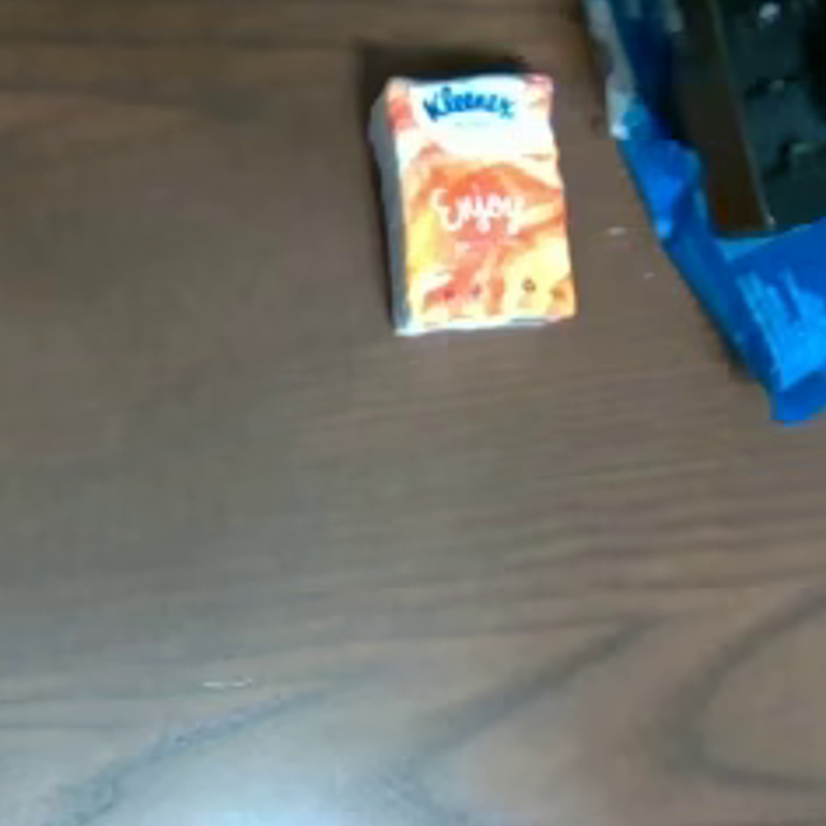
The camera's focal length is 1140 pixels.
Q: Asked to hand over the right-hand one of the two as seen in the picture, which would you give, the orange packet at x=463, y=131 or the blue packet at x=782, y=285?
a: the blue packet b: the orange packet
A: a
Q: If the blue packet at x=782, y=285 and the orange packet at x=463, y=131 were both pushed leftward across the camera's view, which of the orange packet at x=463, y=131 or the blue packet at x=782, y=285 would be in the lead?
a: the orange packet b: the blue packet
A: a
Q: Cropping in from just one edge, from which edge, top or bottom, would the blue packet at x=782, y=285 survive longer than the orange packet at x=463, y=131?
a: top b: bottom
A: a
